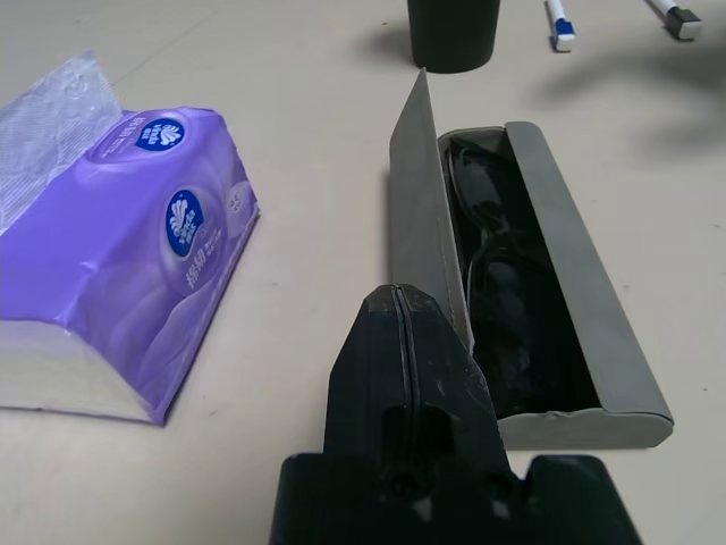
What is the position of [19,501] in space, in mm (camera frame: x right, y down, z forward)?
(-116, 78, 148)

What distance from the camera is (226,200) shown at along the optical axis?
0.196 meters

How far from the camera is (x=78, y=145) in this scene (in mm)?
172

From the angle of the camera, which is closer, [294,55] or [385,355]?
[385,355]

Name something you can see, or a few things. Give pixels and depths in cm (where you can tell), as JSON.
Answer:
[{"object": "purple tissue box", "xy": [125, 244], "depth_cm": 14.1}, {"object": "grey oblong glasses case", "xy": [573, 329]}, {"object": "black sunglasses", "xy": [495, 295], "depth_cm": 15.2}]

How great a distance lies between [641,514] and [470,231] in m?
0.105

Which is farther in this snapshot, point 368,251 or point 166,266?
point 368,251

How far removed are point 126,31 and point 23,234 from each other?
45.4 centimetres

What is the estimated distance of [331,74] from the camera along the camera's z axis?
1.130 feet

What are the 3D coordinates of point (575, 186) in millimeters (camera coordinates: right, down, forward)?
(105, -42, 220)

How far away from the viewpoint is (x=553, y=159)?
0.645 feet

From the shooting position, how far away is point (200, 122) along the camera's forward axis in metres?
0.186

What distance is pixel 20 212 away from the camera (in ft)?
0.488

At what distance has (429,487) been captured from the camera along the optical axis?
0.192 feet

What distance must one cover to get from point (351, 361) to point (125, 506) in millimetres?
110

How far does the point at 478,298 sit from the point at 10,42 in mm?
630

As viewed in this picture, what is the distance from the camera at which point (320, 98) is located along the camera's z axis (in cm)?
31.9

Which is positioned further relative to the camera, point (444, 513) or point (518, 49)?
point (518, 49)
